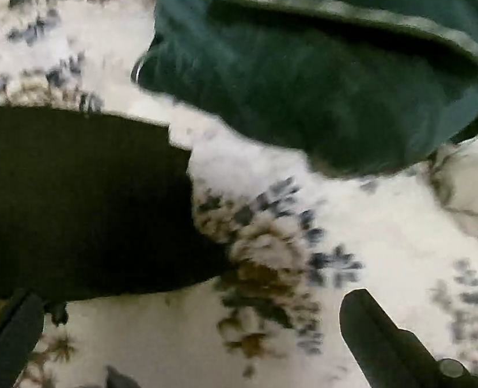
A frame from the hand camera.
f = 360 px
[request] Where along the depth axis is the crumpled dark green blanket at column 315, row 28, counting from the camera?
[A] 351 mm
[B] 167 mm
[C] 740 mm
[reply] [A]
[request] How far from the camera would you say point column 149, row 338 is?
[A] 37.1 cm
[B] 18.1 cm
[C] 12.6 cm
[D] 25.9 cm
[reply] [A]
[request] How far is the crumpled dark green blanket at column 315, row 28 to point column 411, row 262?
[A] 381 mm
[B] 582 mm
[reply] [A]
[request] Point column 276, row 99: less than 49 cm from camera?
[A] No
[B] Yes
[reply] [B]
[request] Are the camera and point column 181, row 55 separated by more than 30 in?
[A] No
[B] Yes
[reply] [A]
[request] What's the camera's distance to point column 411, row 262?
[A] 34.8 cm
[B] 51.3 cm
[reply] [B]
